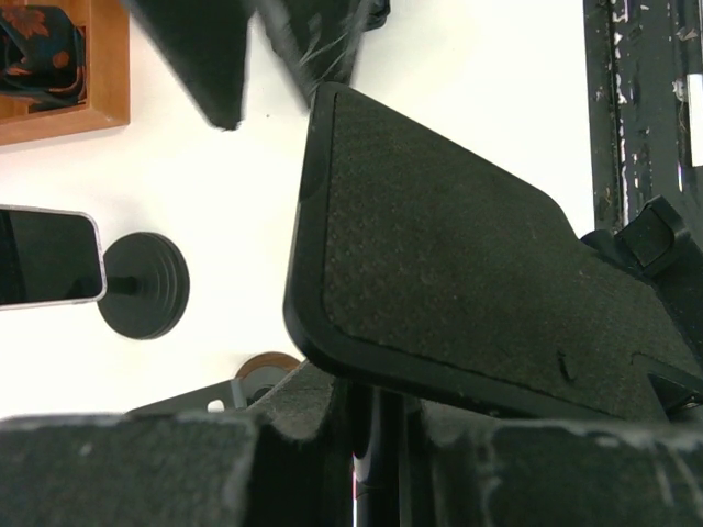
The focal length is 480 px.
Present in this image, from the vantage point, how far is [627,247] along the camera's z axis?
0.385 feet

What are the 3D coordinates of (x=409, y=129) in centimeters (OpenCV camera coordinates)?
(1.2, -2.8, 10.0)

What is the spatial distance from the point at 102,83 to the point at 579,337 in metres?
0.549

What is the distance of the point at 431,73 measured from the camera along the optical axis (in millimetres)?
410

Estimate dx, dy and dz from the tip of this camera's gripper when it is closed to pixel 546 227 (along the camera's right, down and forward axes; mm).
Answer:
(35, -27, -46)

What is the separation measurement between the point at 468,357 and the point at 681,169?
0.364 m

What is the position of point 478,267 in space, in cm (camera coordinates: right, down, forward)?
(2.2, 0.1, 8.1)

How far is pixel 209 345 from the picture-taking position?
1.589 ft

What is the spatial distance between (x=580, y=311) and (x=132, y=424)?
0.259 feet

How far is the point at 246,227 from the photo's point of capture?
473 mm

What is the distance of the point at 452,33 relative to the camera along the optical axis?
405mm

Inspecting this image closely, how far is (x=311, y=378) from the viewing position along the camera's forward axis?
3.72 inches

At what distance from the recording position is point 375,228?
0.245 feet

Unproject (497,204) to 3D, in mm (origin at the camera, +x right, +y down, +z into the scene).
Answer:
(31, -12, 98)

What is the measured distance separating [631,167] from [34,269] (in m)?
0.453

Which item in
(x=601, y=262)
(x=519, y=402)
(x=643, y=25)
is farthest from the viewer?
(x=643, y=25)

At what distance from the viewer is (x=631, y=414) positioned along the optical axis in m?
0.074

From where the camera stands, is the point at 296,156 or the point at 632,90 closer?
the point at 632,90

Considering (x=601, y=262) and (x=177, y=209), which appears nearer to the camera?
(x=601, y=262)

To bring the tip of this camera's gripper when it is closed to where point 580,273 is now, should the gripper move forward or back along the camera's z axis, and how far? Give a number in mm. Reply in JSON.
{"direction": "back", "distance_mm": 52}

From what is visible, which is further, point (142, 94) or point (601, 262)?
point (142, 94)

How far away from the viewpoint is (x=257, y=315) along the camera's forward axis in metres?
0.465

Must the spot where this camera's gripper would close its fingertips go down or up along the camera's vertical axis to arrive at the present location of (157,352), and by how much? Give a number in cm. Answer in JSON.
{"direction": "down", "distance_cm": 7.4}

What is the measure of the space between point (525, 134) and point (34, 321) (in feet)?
1.876

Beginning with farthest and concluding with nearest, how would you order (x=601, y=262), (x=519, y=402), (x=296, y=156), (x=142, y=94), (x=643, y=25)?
(x=142, y=94) > (x=296, y=156) > (x=643, y=25) > (x=601, y=262) > (x=519, y=402)

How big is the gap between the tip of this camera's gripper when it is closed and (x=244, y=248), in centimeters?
34.5

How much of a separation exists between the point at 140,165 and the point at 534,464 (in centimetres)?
56.0
